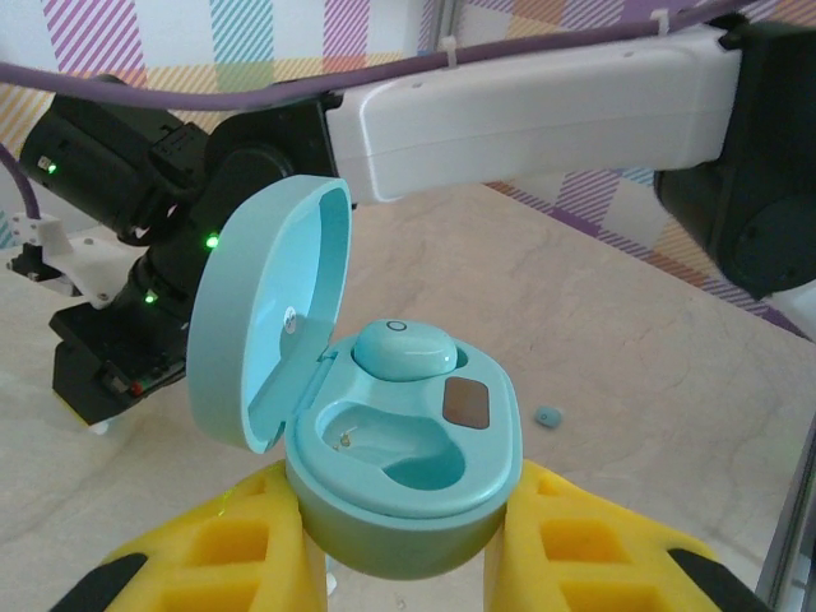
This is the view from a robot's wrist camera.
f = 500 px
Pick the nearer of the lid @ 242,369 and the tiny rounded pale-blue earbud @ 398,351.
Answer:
The lid.
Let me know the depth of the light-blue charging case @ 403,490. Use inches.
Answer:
2.7 inches.
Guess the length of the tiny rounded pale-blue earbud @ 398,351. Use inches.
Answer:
0.8 inches.
